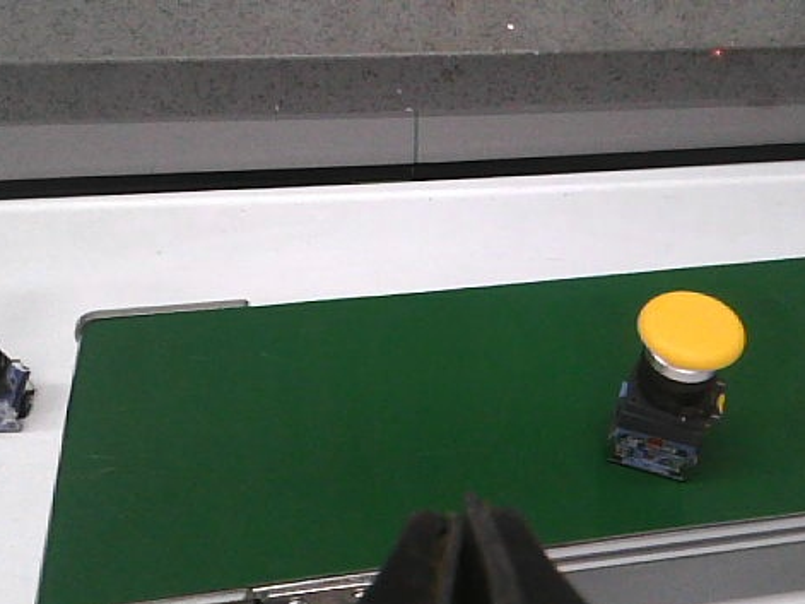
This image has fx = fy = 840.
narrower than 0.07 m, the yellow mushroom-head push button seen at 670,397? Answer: Yes.
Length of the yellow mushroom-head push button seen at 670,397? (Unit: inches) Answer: 3.0
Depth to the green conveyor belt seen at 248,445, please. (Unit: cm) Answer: 35.3
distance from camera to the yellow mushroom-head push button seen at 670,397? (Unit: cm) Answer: 31.7
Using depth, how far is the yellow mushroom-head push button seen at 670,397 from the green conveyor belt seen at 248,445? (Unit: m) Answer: 0.174
